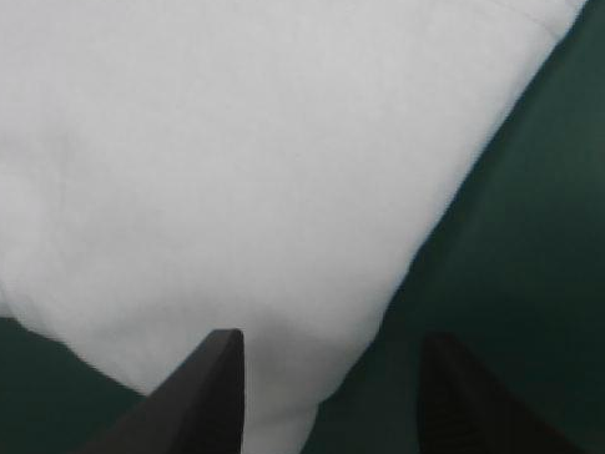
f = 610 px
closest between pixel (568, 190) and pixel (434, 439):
pixel (434, 439)
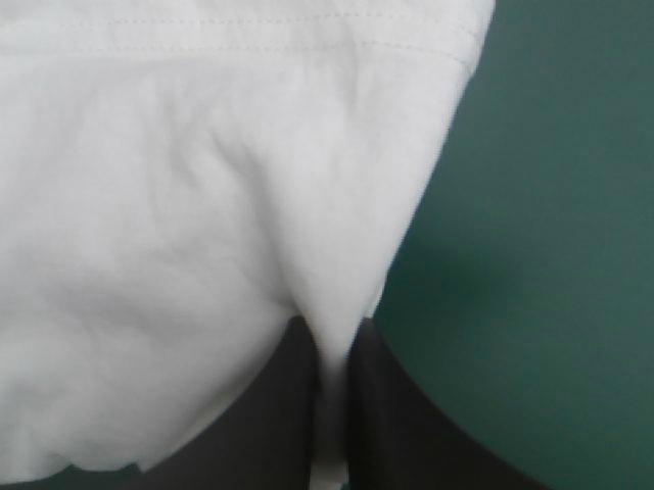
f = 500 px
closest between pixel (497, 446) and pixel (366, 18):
pixel (366, 18)
